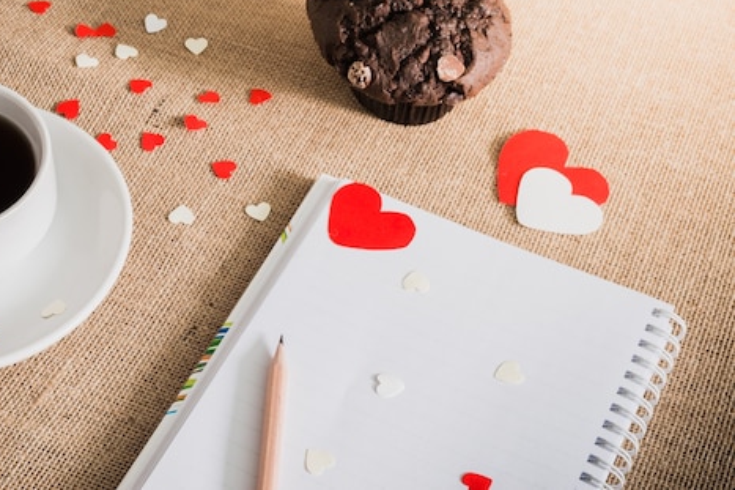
Guess the length of the white paper heart at <554, 204>. Roughly is fine.
Answer:
4 cm
Longest visible extent of the red paper heart at <543, 156>? Roughly is fine.
Answer:
5 cm
Estimate the true distance between the chocolate muffin at <411, 32> and the white paper heart at <554, 204>. Roughly is fine.
Answer:
10 cm
